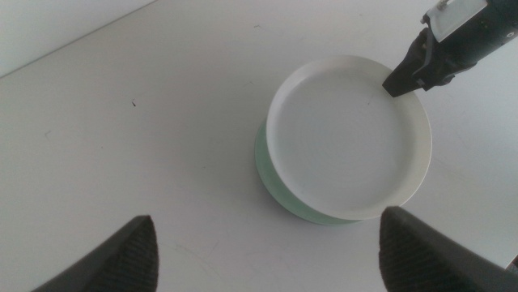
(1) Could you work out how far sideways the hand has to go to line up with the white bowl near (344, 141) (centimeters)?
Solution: 9 cm right
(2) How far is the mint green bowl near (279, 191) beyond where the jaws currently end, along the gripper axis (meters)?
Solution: 0.28 m
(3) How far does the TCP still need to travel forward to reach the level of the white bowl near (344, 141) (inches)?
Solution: 11 in
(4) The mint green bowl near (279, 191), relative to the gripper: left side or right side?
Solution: Right
